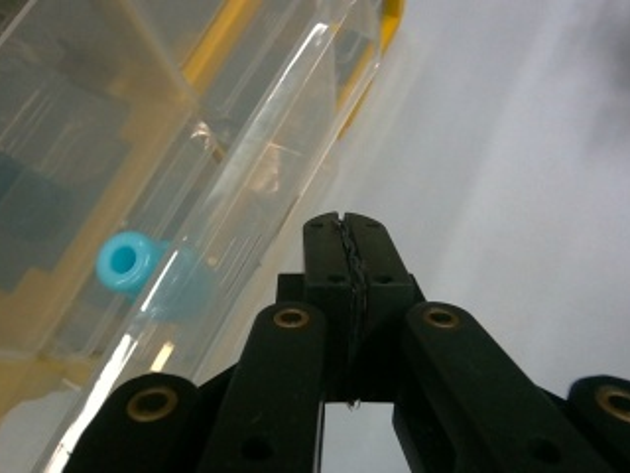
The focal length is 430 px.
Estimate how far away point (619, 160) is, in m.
0.36
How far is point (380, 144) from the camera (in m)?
0.40
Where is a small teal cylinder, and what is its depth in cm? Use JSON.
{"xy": [130, 253], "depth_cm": 12.4}
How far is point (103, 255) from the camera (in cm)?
12.0
